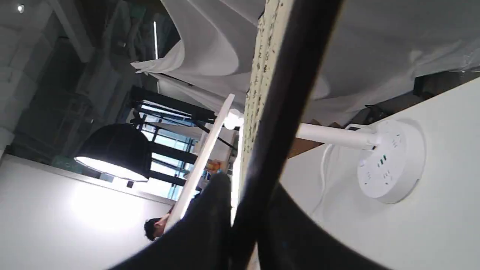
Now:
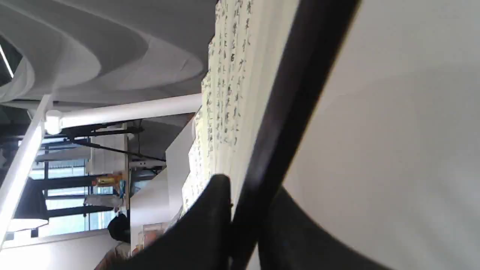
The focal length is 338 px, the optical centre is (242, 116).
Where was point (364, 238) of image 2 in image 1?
out of view
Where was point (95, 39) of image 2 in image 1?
[242, 41]
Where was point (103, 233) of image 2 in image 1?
hidden
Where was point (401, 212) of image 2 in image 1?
out of view
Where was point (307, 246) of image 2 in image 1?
on the gripper
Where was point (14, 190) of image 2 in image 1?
[200, 170]
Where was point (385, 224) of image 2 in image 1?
out of view
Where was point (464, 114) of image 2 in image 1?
out of view
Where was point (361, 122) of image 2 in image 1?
out of view
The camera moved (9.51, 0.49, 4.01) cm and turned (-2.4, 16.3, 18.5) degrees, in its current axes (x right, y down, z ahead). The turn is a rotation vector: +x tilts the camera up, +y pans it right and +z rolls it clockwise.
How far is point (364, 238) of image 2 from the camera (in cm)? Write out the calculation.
Same point in image 1: out of view, so can't triangulate
Depth by eye ≈ 34.7 cm
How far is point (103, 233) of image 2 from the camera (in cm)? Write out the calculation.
Same point in image 1: hidden, so can't triangulate
Depth by eye ≈ 388.0 cm
